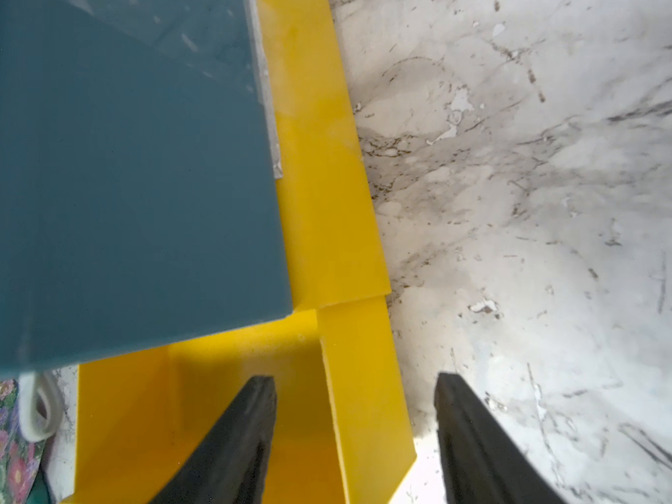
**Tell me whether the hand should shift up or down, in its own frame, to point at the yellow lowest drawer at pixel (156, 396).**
down

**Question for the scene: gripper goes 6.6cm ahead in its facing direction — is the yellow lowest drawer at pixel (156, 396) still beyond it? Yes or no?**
yes

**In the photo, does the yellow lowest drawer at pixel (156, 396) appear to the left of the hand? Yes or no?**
yes

